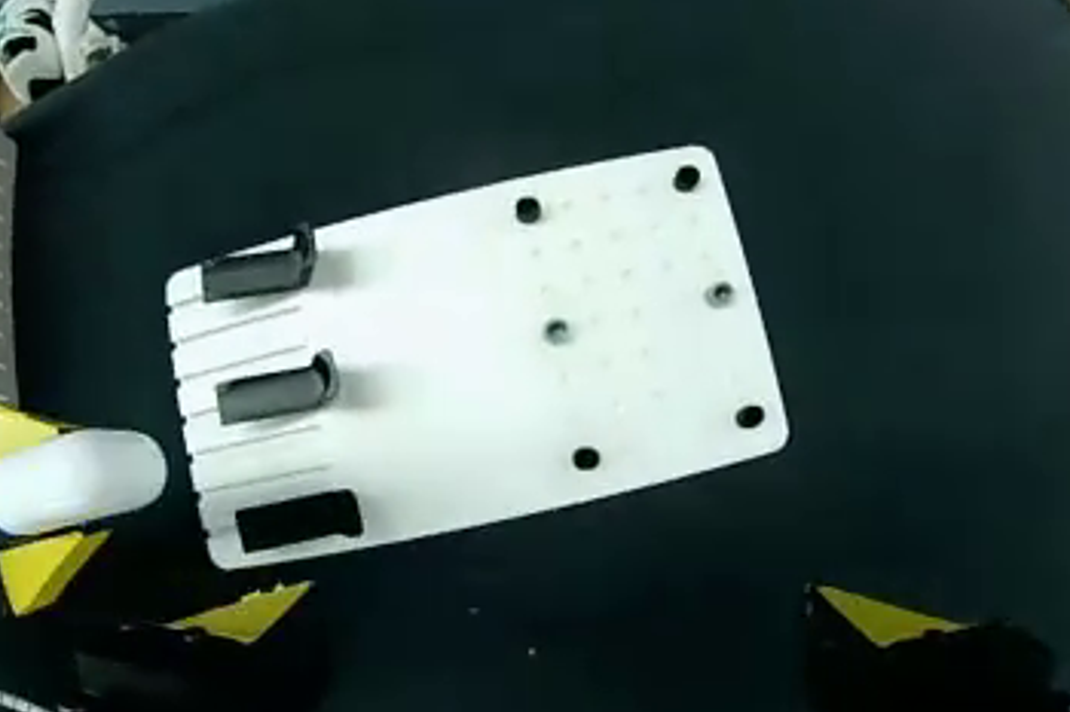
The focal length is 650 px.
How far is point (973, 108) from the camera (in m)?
0.335
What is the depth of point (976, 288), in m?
0.321
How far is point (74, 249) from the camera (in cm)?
31.1
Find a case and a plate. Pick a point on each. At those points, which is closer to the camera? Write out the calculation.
Case: at (74, 481), depth ≈ 12.1 cm
Plate: at (496, 340), depth ≈ 30.2 cm
Compare the depths: 12.1 < 30.2
Closer to the camera: case
